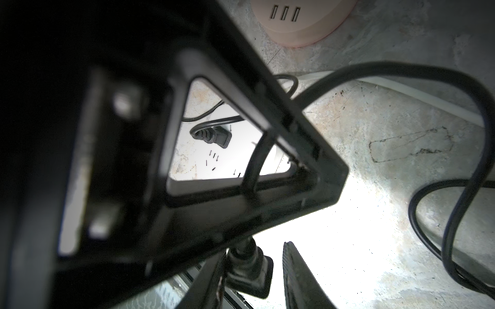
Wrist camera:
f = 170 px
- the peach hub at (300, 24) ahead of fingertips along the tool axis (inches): 5.2
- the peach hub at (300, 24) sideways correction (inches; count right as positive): +1.7
